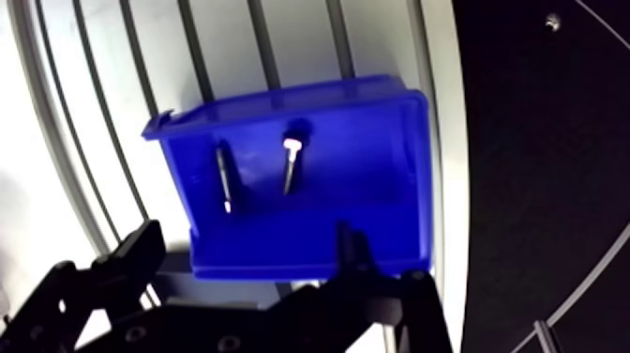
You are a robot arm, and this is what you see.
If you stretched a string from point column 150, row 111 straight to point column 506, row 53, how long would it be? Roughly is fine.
110cm
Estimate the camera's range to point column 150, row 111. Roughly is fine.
26cm
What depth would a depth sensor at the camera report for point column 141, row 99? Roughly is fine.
25cm
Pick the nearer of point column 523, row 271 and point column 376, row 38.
point column 376, row 38
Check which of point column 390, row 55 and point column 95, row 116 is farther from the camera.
point column 95, row 116
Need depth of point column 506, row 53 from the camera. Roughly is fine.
97cm
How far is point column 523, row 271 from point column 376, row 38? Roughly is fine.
150cm
